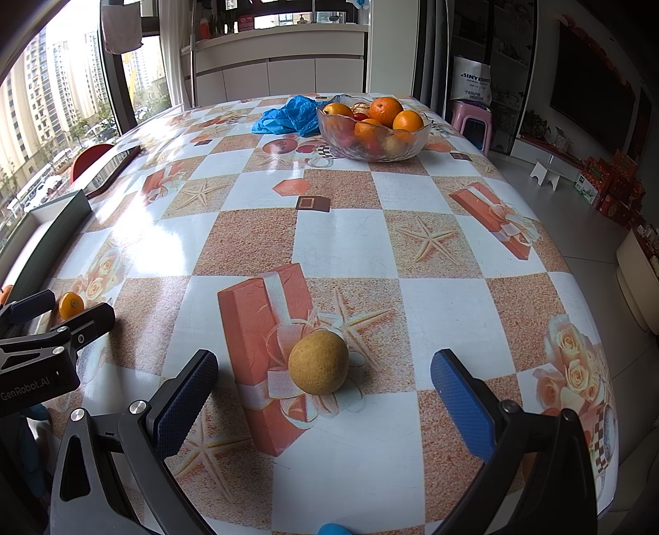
more remote of the tan round fruit @ (319, 359) and the blue glove @ (298, 117) ... the blue glove
the tan round fruit @ (319, 359) - width ... 2.4 centimetres
true distance the blue glove @ (298, 117) to the tan round fruit @ (319, 359) ... 30.5 centimetres
